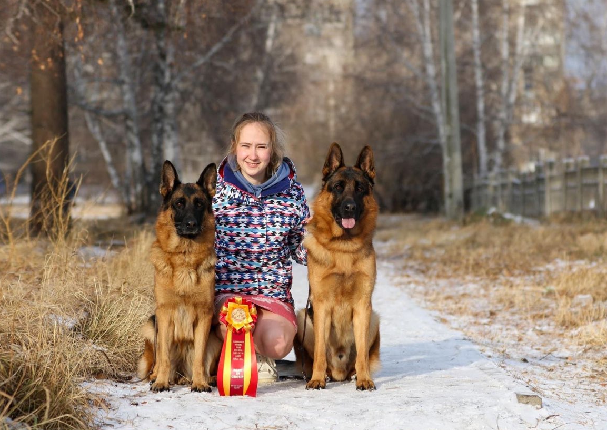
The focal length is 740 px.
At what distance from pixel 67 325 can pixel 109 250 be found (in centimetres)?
268

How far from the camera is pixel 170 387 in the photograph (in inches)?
188

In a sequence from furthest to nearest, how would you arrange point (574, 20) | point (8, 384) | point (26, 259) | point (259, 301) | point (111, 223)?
point (574, 20) > point (111, 223) > point (26, 259) > point (259, 301) > point (8, 384)

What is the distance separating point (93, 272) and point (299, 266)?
254 inches

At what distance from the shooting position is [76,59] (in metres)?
20.1

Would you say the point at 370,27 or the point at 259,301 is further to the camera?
the point at 370,27

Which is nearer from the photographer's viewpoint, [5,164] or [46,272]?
[46,272]

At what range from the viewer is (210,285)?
4.72 metres

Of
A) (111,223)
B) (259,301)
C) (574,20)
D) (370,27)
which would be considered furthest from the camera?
(574,20)

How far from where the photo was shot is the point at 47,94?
444 inches

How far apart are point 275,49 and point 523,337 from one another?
19.5 m

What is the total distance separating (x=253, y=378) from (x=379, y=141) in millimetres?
21910

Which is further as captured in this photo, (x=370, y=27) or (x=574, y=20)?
(x=574, y=20)

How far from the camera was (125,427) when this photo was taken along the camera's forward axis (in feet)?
12.5

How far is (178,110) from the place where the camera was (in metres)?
21.1

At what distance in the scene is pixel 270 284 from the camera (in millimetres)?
5378

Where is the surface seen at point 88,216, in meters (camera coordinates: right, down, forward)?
(-5.66, 0.03, 19.55)

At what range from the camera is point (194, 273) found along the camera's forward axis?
470 cm

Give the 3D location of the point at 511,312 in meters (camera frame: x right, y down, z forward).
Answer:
(2.26, 1.05, 8.06)

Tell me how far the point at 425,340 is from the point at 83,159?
27.3m

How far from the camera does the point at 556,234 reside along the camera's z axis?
12802 millimetres

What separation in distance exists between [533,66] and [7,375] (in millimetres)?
23859

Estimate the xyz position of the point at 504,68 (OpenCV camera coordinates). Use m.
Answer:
(6.25, -4.56, 23.05)
